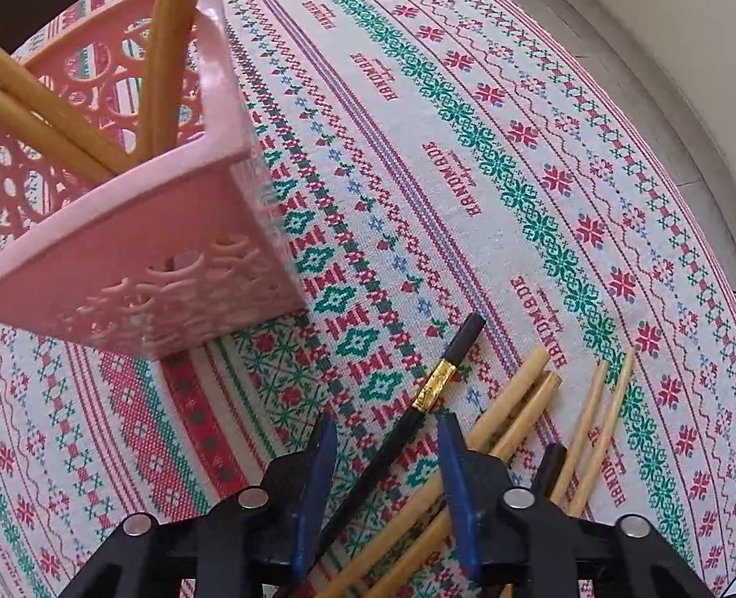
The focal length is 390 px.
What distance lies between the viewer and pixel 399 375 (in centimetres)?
13.9

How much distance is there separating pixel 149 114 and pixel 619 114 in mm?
234

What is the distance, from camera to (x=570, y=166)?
165 millimetres

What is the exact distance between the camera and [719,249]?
45.5 cm

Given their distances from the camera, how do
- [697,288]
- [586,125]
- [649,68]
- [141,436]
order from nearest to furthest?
[141,436]
[697,288]
[586,125]
[649,68]

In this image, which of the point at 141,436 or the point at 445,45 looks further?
the point at 445,45

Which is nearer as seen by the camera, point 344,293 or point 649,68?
point 344,293

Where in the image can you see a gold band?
(432, 388)

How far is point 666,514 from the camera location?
4.82 inches

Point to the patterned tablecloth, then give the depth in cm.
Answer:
(518, 169), 16.3 cm

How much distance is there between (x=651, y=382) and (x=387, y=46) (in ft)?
0.71

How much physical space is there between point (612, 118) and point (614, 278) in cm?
10.5

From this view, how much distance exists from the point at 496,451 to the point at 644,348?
87 mm

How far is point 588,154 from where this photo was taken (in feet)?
0.55

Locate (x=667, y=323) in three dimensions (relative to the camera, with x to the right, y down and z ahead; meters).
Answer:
(0.142, 0.009, 0.146)

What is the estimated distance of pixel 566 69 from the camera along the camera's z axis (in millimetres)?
185

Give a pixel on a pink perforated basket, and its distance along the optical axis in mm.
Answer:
(94,220), 46 mm

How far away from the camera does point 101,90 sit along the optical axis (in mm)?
76

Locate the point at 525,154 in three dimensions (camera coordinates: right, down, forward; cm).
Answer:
(7.3, -7.0, 16.5)

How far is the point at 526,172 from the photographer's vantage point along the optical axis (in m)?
0.16
